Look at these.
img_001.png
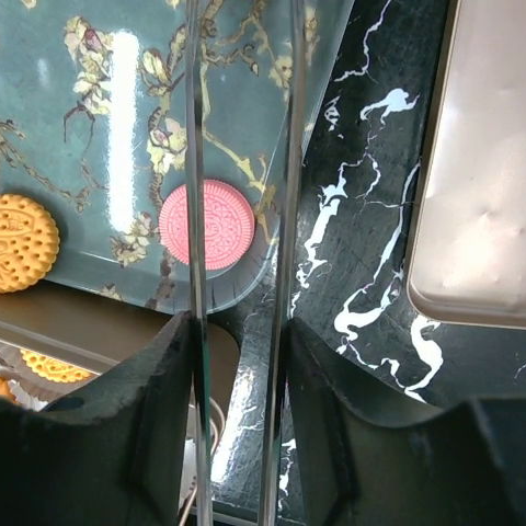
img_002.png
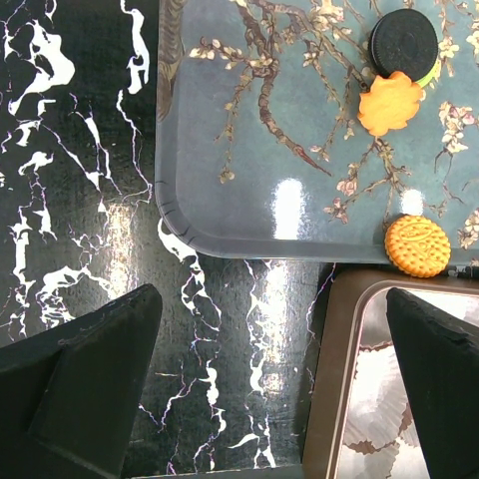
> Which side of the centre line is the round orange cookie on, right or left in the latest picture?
right
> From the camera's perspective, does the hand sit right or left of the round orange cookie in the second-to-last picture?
right
